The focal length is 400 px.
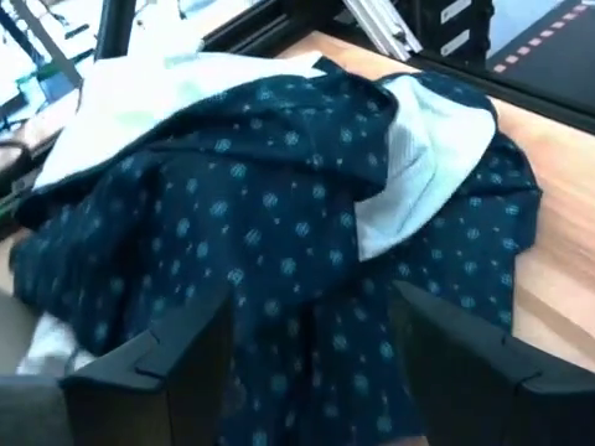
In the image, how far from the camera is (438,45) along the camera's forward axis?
468mm

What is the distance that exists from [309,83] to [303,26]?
25.2 centimetres

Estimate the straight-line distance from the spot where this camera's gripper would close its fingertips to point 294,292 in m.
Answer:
0.03

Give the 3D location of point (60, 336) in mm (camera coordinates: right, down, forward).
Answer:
(-88, 42, 142)

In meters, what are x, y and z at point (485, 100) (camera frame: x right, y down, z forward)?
(0.097, -0.063, 0.213)

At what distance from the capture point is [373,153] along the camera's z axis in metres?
0.15

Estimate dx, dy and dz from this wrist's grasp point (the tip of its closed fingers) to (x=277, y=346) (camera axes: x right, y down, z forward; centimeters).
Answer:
(-1.1, 2.0, 2.1)

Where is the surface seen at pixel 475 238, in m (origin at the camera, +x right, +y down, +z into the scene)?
(0.076, 0.007, 0.177)

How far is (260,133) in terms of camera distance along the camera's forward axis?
0.14 m

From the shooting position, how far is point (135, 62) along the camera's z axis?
212 mm

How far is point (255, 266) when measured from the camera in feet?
0.44

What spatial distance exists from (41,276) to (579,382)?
0.17m

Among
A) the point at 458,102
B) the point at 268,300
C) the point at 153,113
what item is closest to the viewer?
the point at 268,300

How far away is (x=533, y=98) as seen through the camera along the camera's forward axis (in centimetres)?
24.8

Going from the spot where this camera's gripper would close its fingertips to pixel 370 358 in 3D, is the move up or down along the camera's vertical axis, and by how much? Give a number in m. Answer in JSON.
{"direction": "down", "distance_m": 0.027}

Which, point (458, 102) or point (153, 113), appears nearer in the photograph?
point (153, 113)

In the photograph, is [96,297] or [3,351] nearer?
[96,297]

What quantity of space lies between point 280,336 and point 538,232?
0.14 m

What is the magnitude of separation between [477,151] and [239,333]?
13.5 centimetres

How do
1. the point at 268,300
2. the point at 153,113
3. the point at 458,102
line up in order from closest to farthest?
the point at 268,300
the point at 153,113
the point at 458,102

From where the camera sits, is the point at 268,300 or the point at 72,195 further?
the point at 72,195

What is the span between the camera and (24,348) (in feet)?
0.66

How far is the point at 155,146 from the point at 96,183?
38 mm

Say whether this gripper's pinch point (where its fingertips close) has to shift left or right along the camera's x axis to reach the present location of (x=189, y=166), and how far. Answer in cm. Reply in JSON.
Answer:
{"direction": "left", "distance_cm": 4.4}

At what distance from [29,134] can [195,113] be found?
1.053 feet

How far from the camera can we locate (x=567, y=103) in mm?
238

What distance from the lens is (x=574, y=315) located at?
0.554ft
